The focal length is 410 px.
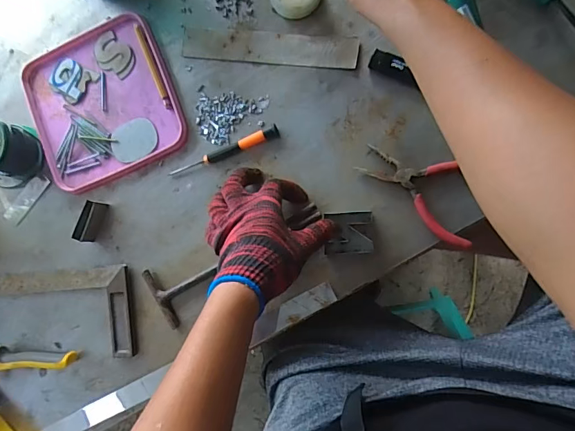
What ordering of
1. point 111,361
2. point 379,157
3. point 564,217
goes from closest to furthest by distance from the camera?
point 564,217 < point 379,157 < point 111,361

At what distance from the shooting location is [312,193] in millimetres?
484

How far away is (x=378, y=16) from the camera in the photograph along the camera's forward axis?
1.048 feet

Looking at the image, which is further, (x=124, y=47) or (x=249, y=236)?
(x=124, y=47)

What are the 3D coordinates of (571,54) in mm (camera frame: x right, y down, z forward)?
(297, -168, 433)

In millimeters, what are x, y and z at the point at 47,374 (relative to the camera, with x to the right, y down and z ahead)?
(-310, 205, 533)

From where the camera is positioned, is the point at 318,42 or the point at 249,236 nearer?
the point at 249,236

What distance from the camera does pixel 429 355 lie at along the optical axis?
451 mm

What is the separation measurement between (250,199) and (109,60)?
0.909 feet

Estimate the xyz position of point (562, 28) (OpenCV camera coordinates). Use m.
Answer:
(0.292, -0.198, 0.438)

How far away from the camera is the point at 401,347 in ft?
1.568

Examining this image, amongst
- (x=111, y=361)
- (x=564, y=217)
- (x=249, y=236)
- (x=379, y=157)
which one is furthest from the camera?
(x=111, y=361)

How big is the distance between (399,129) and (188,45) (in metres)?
0.280

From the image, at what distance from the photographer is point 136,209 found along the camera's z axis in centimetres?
52.3

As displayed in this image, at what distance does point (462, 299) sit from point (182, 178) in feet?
3.117

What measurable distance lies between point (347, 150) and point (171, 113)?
0.221 m

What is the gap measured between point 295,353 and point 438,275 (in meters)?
0.804

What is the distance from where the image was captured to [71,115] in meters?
0.537

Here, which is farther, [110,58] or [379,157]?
[110,58]

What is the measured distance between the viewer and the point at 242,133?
0.502 m

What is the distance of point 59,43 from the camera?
540 mm

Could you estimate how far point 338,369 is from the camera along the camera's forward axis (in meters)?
0.475

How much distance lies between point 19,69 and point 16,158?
0.122 m
